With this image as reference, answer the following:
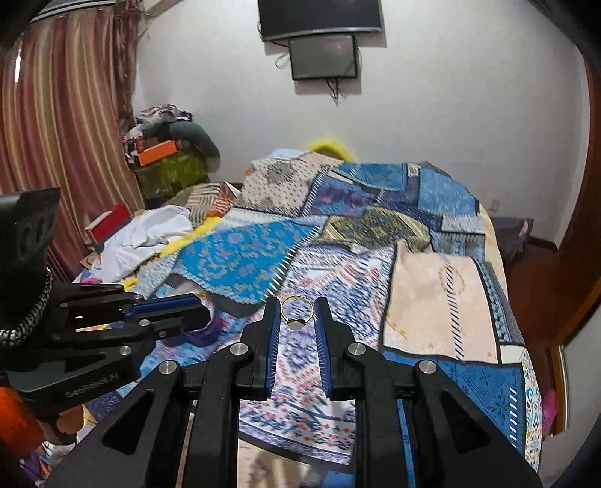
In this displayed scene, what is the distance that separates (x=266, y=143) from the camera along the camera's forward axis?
153.7cm

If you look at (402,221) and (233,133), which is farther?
(233,133)

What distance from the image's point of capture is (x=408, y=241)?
442mm

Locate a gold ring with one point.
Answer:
(293,325)

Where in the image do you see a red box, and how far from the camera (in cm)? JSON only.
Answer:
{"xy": [111, 222], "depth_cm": 98.2}

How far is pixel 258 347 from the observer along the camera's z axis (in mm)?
81

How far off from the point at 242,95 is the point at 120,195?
4.002 feet

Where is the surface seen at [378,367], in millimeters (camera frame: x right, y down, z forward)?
(29, 40, 68)

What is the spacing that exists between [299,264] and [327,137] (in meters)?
1.27

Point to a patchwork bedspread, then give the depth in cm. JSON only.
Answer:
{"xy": [413, 300], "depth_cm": 27.6}

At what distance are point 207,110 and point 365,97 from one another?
3.814ft

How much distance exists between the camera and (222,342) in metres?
0.25

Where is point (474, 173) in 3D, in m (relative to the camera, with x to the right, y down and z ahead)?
(1.196, -0.493, 1.125)

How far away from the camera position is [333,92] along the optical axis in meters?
1.18

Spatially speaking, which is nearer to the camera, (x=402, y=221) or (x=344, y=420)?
(x=344, y=420)

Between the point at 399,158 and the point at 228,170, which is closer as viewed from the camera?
the point at 399,158

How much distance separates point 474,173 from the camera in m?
1.12

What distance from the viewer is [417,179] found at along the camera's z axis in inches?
26.54

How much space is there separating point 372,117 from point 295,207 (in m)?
0.99

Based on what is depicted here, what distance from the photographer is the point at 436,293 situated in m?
0.28
